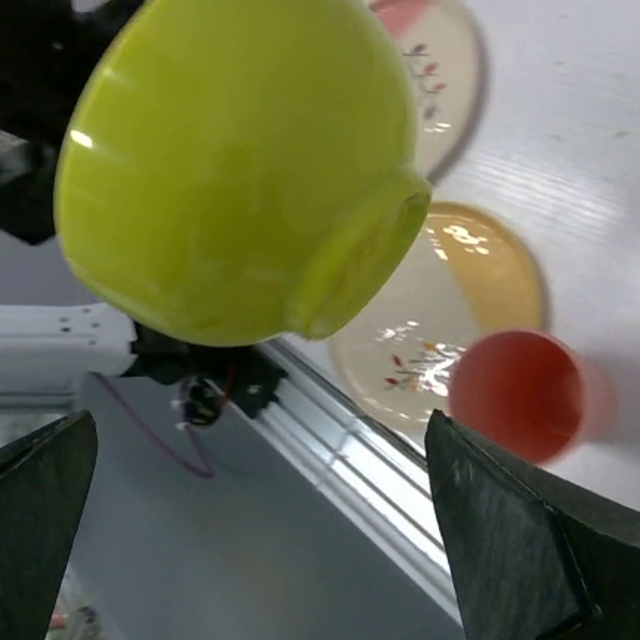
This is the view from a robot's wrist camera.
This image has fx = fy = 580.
[request] If you covered the right half of this photo with your hand, would most of the pink cup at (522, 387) still be visible?
[reply] No
[request] Would a person facing the camera need to reach to their right to get the pink cup?
[reply] No
